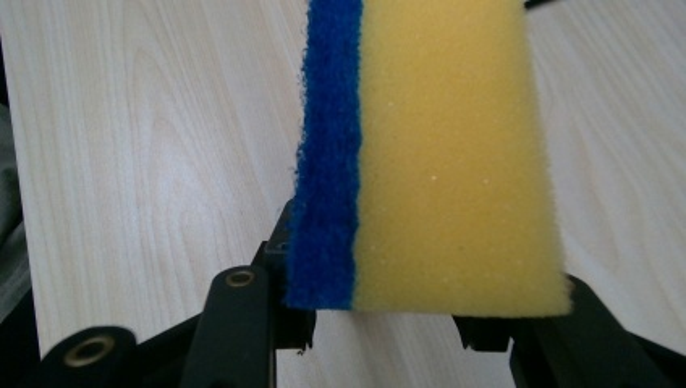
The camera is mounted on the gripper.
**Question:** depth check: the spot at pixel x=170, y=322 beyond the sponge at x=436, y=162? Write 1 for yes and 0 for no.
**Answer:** 1

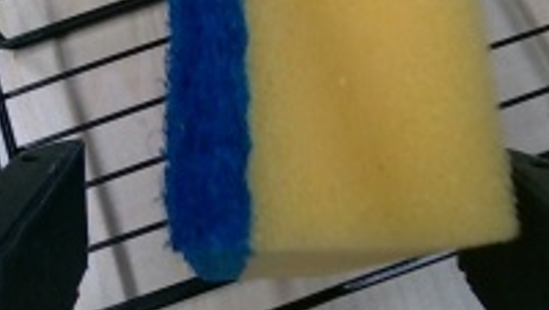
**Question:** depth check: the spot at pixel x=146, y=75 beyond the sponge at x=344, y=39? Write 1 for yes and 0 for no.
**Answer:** 1

